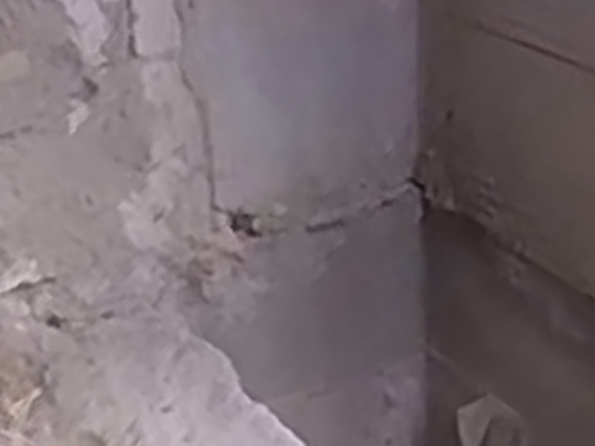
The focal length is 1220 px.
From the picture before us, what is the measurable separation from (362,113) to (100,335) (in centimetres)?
31.1

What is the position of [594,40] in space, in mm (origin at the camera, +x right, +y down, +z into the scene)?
(232, -143, 938)

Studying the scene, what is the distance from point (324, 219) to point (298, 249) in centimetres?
3.8

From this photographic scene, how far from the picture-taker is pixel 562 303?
41.30 inches

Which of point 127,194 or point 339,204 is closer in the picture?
point 127,194

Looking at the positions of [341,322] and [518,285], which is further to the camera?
[341,322]

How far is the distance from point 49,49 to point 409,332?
49.2 centimetres

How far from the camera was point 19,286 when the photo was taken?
3.331 feet

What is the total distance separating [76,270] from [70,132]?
0.393 feet

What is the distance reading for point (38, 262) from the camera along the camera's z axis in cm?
101.3

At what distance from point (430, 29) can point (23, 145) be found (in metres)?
0.387

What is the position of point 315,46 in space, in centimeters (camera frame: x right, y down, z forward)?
(1.6, -15.8, 109.2)

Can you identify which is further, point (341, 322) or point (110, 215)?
point (341, 322)

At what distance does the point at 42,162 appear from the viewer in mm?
981

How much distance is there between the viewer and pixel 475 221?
112.8 centimetres

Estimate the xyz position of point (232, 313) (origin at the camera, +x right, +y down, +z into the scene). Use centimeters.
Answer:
(-5.9, 8.3, 115.1)

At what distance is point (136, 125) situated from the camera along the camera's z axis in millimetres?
1031

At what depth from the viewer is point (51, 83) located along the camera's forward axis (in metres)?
0.957

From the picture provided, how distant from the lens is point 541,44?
0.997 meters

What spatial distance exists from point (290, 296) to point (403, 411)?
18.9 cm

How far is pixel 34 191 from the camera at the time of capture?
3.240ft
